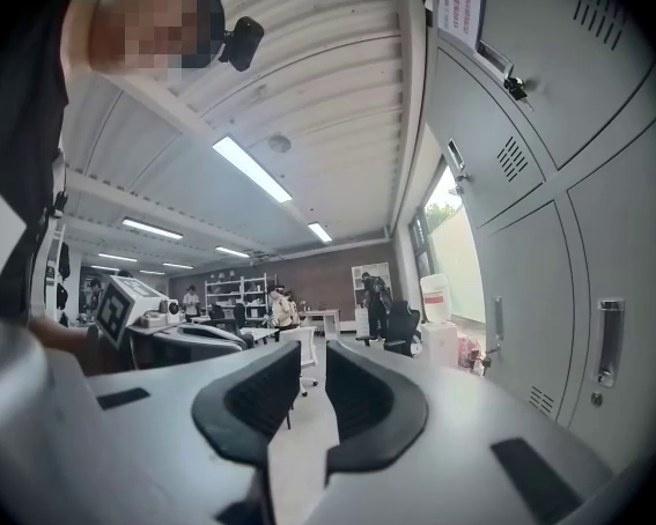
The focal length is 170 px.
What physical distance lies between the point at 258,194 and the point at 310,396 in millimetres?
2966

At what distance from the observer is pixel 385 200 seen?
3.179m

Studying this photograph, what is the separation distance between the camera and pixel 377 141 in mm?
1780

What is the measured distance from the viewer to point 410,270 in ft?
11.963

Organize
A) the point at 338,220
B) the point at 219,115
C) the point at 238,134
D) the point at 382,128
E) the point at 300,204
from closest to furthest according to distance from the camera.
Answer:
the point at 219,115
the point at 238,134
the point at 382,128
the point at 300,204
the point at 338,220

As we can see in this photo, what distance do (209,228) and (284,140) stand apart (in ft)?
10.164

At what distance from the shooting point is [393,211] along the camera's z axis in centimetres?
333.3

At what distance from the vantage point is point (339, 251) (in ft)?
15.350

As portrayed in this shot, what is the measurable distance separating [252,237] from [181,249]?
2.119 metres

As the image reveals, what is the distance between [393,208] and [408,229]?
32.26 inches

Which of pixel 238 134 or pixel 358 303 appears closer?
pixel 238 134

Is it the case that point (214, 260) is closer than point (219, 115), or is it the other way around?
point (219, 115)

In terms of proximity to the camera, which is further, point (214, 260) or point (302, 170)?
point (214, 260)

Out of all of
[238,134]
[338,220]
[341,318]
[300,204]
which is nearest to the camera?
[238,134]

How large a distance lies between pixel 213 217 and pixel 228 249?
1.295 meters

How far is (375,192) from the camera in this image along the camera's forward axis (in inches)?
114.31

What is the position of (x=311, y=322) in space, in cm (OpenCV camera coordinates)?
(-41.1, 156.6, 444.0)

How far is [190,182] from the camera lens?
6.285ft

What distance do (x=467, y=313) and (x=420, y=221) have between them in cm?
181.8

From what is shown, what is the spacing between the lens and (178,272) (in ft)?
14.542

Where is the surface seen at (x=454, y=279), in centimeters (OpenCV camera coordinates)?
(164.2, 22.0, 203.7)

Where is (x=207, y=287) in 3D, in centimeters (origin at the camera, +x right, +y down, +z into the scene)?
(-355.3, 75.8, 448.2)

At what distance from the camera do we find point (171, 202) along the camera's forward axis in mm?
2225
